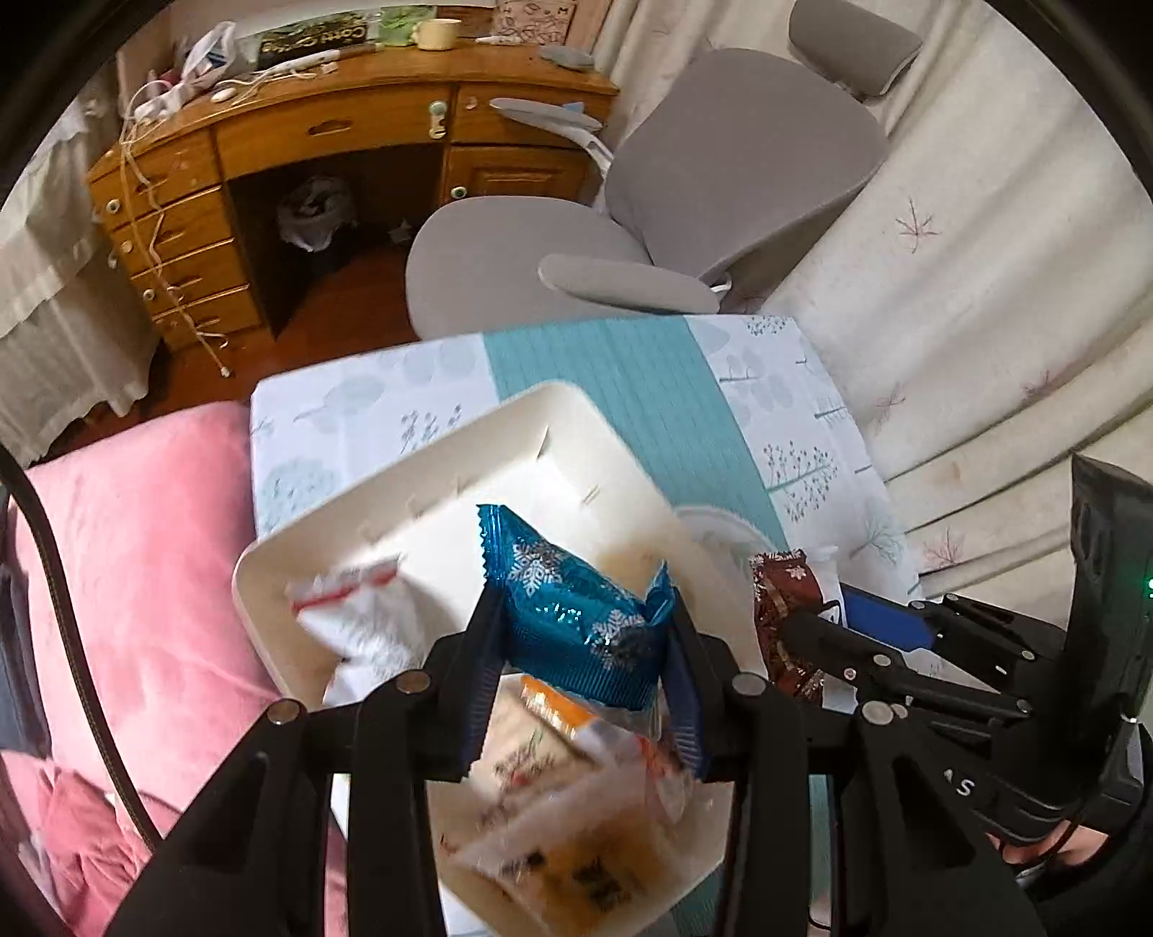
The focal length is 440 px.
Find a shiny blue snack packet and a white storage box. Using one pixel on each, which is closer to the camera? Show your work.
Shiny blue snack packet: pixel (582, 636), depth ~ 10.1 cm
White storage box: pixel (546, 457), depth ~ 34.8 cm
Depths: 10.1 < 34.8
Closer: shiny blue snack packet
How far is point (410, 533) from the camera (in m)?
0.301
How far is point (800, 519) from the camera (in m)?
0.405
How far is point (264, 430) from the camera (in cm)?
29.7
